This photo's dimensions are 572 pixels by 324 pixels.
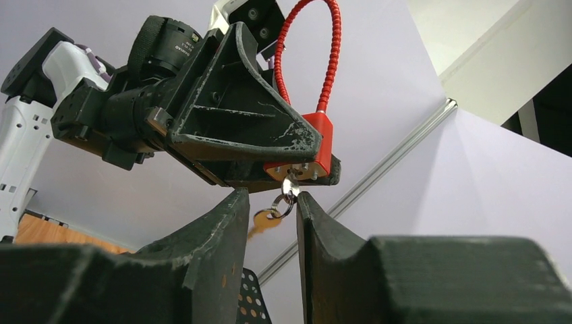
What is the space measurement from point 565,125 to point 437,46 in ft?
6.045

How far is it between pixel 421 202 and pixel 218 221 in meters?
0.866

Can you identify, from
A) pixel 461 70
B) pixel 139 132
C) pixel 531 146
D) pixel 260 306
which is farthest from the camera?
pixel 461 70

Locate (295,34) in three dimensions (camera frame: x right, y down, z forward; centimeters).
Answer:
(2.8, -29.2, 67.2)

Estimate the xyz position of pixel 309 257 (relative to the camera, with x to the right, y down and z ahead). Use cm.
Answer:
(0.7, 2.6, 7.8)

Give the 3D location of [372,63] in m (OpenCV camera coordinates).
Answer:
(0.241, -0.260, 0.777)

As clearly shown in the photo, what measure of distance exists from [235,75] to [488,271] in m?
0.173

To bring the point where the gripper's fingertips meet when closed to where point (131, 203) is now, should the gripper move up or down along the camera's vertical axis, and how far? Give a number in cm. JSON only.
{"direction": "down", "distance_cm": 9.3}

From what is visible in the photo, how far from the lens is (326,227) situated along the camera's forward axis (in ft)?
0.300

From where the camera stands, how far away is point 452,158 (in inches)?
33.67

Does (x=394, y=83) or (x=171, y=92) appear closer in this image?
(x=171, y=92)

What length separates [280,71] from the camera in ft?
0.692

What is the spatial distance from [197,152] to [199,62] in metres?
0.072

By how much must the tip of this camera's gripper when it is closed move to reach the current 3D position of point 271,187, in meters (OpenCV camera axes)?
(-0.001, -0.001, 0.028)

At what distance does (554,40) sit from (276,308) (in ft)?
5.384

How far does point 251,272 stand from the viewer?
3.231ft

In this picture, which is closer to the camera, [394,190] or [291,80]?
[291,80]

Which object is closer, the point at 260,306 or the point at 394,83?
the point at 394,83

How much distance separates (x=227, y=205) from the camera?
0.116 meters

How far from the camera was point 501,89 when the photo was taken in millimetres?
1333

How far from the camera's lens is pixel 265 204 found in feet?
2.962

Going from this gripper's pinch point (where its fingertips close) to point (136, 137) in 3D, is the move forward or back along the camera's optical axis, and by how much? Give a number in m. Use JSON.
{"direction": "forward", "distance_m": 0.079}

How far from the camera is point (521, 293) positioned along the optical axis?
30mm

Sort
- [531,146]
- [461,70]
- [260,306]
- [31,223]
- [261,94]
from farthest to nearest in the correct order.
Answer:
[461,70], [260,306], [531,146], [31,223], [261,94]

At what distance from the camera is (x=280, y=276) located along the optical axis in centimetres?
101.7

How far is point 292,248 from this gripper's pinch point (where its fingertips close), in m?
0.925

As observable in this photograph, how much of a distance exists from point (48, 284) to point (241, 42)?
0.578 feet
